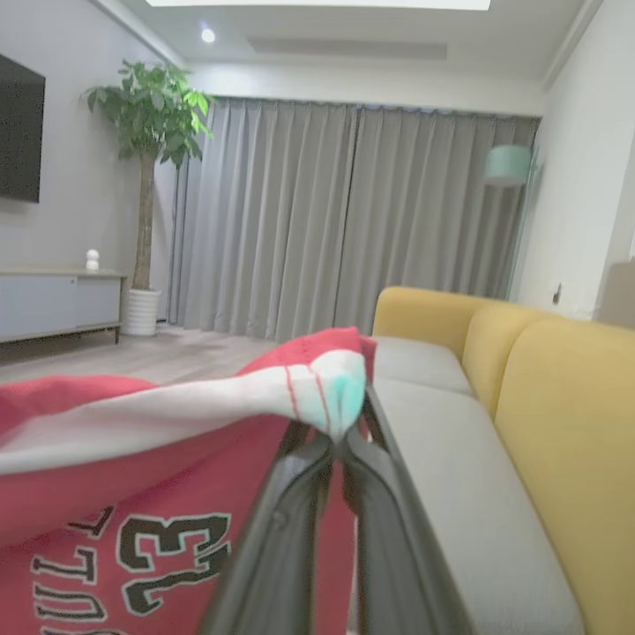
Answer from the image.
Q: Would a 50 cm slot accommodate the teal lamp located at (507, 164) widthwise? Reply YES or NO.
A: YES
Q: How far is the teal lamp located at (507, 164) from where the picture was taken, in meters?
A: 2.753 m
